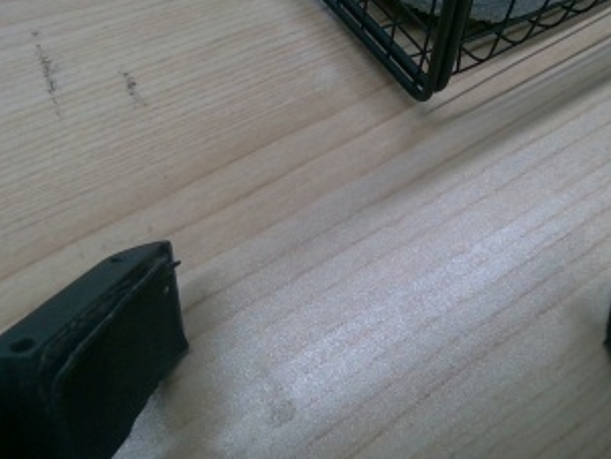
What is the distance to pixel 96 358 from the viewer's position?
0.063 metres

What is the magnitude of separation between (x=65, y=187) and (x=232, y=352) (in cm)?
6.4

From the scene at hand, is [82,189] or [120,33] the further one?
[120,33]

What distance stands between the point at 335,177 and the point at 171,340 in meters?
0.057

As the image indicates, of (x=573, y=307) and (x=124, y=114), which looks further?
(x=124, y=114)

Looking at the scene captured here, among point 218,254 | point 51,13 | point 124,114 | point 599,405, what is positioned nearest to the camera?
point 599,405

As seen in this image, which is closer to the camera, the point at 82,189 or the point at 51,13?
the point at 82,189

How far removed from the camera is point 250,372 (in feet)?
0.312

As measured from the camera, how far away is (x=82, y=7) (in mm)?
153

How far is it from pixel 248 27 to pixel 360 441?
0.409ft

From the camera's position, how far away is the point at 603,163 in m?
0.110

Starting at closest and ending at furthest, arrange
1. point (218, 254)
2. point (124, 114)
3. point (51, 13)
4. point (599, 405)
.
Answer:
point (599, 405) < point (218, 254) < point (124, 114) < point (51, 13)

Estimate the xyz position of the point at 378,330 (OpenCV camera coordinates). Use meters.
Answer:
(0.016, 0.022, 0.096)

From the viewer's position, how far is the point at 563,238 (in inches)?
4.00

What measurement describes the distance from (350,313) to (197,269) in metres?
0.037

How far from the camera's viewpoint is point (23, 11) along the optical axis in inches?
6.06

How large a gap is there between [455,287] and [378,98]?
2.34 inches

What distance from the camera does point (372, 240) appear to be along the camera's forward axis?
0.348 ft

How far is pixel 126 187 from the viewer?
0.119 m

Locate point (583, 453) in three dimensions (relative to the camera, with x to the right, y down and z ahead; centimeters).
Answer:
(5.5, 4.4, 8.1)

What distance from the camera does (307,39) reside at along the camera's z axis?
0.139 m

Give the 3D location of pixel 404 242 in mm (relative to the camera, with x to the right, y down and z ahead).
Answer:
(24, 3, 105)

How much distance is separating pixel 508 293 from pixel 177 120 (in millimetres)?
99
